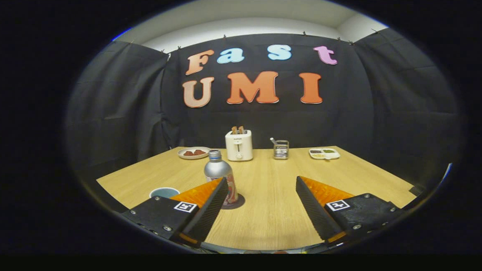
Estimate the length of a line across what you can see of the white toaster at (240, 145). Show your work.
True size ≈ 13.8 cm
Edge pixels: (225, 146), (251, 145)
Apparent size = √((251 − 225)² + (146 − 145)²) = 26 px
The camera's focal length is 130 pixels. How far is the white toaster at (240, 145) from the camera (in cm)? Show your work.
Distance = focal length × true size / apparent size = 130 × 13.8 / 26 = 69.0 cm
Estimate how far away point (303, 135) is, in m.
0.875
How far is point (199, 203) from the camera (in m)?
0.084
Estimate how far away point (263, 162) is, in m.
0.678
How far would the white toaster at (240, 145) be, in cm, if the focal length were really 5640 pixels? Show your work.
Distance = focal length × true size / apparent size = 5640 × 13.8 / 26 = 2993.5 cm
